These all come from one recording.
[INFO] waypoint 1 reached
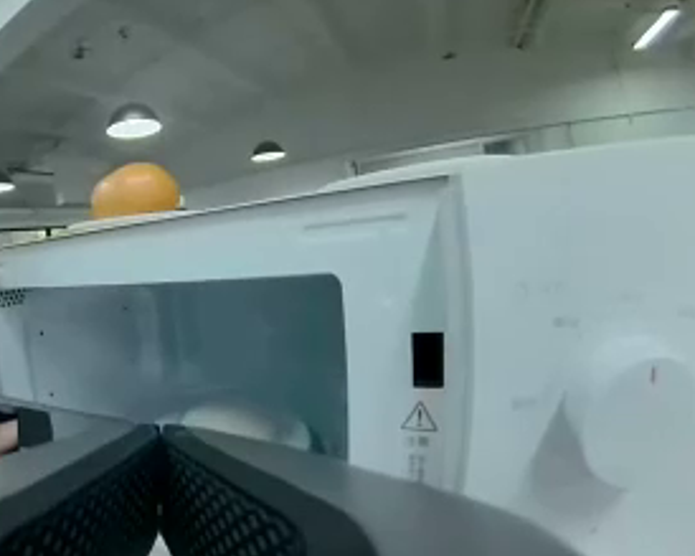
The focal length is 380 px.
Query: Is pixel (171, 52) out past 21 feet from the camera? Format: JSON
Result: {"answer": false}
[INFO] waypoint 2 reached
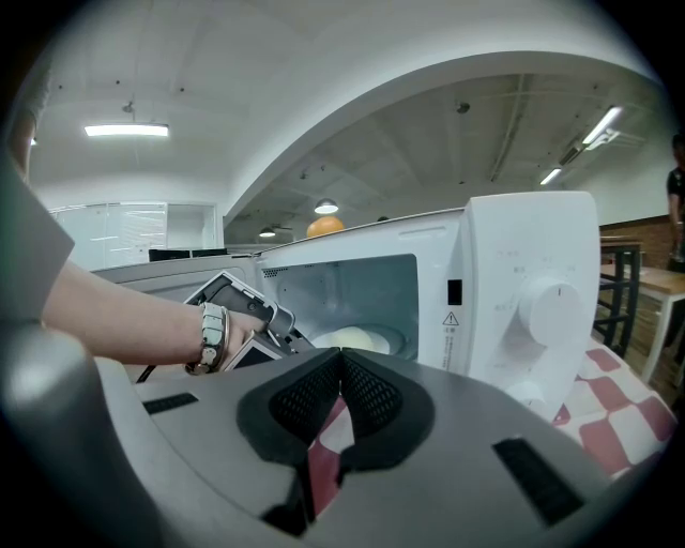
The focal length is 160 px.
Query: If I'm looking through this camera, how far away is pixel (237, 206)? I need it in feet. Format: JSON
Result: {"answer_ft": 7.8}
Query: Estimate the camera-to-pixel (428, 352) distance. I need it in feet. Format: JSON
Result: {"answer_ft": 0.5}
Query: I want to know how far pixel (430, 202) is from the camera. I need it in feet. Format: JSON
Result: {"answer_ft": 14.4}
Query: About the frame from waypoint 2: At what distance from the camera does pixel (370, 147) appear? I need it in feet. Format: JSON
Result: {"answer_ft": 8.9}
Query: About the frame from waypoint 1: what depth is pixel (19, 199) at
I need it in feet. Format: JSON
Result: {"answer_ft": 13.8}
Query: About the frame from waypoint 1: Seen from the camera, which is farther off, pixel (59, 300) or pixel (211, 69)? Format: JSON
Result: {"answer": "pixel (211, 69)"}
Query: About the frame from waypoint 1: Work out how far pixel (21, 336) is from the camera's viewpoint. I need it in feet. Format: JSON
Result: {"answer_ft": 0.8}
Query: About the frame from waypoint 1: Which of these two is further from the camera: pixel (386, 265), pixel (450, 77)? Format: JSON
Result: {"answer": "pixel (450, 77)"}
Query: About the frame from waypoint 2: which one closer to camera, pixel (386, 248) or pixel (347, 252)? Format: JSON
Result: {"answer": "pixel (386, 248)"}
